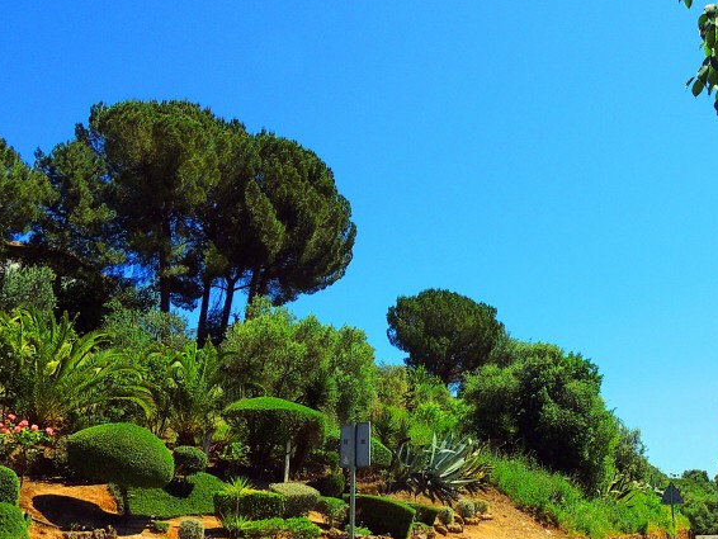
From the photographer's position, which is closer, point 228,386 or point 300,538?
point 300,538

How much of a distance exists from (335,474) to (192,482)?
4.41 m

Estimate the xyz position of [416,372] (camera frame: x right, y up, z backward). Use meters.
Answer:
(2.57, -4.55, -40.81)

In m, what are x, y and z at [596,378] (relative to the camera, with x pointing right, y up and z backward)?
(8.53, -3.93, -32.51)

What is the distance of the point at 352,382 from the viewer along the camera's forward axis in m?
26.2

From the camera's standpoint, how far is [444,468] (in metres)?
24.0

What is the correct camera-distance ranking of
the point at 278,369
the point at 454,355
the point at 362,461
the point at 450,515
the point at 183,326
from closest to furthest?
the point at 362,461, the point at 450,515, the point at 278,369, the point at 183,326, the point at 454,355

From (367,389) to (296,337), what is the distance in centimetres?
277

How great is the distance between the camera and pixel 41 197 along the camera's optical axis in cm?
3315

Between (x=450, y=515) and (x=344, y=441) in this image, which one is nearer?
(x=344, y=441)

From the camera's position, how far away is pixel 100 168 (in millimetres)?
35630

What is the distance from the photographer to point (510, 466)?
28.0m

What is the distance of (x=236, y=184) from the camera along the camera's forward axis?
119ft

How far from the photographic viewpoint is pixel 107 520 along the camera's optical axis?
16.6 meters

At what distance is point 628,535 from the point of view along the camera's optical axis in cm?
2942

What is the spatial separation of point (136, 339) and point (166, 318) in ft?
17.9

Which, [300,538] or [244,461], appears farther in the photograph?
[244,461]

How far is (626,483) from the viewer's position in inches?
1396

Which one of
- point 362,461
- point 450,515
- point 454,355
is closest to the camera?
point 362,461

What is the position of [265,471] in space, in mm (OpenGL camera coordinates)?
(-2171, -4780, -22247)

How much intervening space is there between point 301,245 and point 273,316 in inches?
356

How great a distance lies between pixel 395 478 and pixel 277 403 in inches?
193

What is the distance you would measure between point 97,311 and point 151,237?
3.30m
